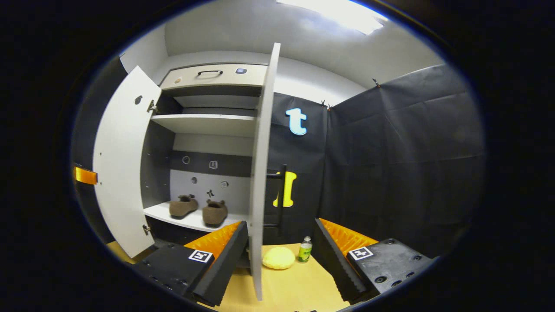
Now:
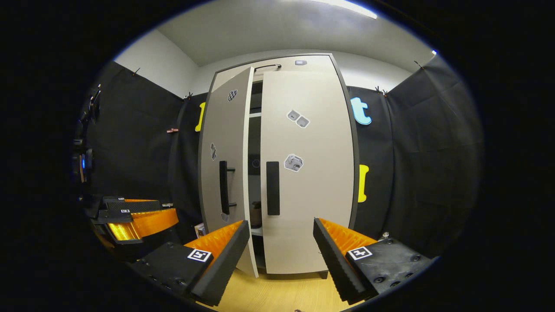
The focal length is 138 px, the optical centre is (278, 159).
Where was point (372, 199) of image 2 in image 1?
[298, 204]
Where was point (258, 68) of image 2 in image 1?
[202, 72]
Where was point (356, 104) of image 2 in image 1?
[294, 115]
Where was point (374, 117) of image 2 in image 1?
[310, 128]
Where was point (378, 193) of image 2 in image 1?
[305, 200]
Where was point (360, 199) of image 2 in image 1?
[285, 204]
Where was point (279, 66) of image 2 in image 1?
[221, 72]
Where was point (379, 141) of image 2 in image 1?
[310, 151]
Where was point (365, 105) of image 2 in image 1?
[304, 117]
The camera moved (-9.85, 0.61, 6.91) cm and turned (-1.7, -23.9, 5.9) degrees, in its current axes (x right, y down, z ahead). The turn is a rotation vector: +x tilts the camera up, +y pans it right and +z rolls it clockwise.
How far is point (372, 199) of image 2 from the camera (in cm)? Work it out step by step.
In image 1: (298, 204)
Lens distortion: too large to triangulate
Estimated depth ~ 88.9 cm
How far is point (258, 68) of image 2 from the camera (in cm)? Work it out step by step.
In image 1: (202, 72)
Lens distortion: too large to triangulate
Estimated depth ~ 46.6 cm
